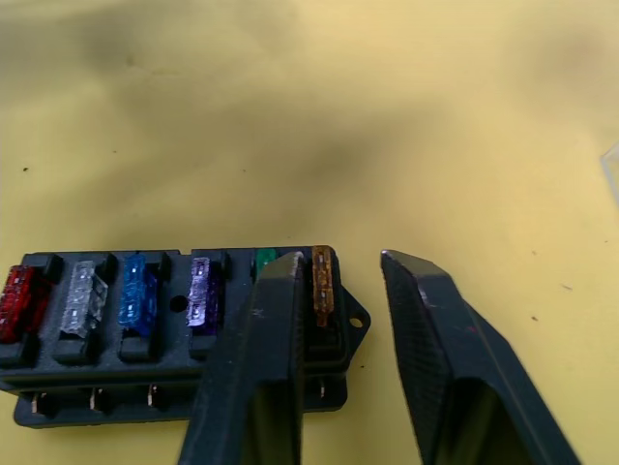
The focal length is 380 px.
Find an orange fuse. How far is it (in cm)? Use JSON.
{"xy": [322, 286], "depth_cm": 9.8}
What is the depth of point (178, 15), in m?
0.224
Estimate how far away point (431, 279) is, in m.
0.077
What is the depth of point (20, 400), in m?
0.103
